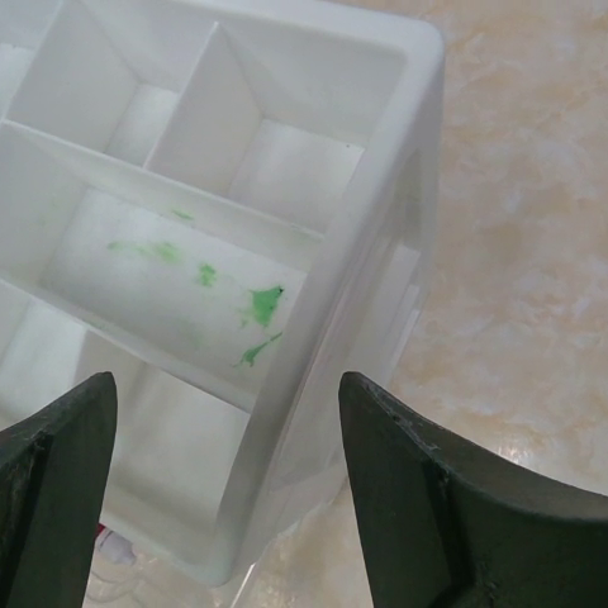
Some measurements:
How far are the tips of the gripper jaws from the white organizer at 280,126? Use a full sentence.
The white organizer at 280,126 is located 112 millimeters from the end effector's fingertips.
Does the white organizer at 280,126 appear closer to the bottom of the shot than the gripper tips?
No.
